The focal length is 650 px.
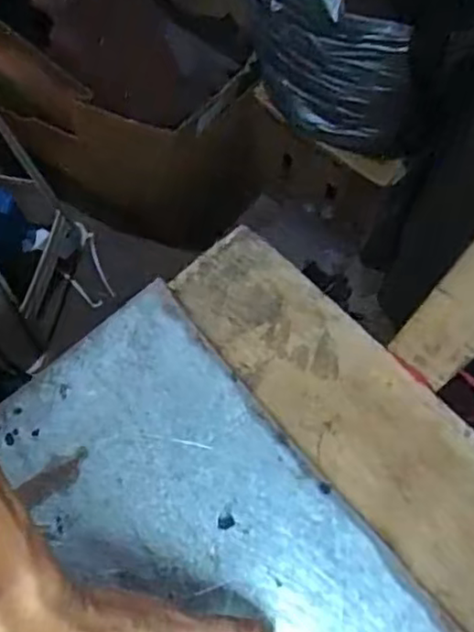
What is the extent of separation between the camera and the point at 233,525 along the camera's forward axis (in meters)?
0.37

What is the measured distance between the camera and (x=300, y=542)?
36.4 centimetres

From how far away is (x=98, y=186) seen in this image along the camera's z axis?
4.635ft

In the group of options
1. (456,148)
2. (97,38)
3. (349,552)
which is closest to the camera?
(349,552)

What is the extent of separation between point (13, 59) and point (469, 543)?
1213mm

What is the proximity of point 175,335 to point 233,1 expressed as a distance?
48.33 inches

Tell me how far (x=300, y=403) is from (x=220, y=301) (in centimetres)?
8.0

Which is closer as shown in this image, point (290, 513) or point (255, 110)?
point (290, 513)

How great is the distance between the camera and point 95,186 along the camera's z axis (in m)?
1.41

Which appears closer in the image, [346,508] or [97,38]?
[346,508]

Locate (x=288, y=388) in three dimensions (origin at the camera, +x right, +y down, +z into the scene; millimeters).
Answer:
(30, 43, 399)

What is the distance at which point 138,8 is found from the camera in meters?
1.42

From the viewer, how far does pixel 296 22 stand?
1.07 metres

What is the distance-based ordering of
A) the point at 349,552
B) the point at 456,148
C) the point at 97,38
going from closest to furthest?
the point at 349,552
the point at 456,148
the point at 97,38

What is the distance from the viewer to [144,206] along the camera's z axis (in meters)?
1.45

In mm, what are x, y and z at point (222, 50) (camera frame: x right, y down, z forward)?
(-33, -587, 1417)

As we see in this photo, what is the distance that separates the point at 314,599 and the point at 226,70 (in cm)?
127.5

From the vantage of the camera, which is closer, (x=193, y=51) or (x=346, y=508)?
(x=346, y=508)

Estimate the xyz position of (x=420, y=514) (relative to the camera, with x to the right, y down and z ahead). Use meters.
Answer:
(0.100, 0.109, 0.381)

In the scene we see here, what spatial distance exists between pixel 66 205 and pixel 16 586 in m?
1.27

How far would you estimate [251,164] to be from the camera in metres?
1.36

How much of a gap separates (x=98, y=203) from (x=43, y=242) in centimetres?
15.7

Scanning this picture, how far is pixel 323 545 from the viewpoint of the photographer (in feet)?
1.20
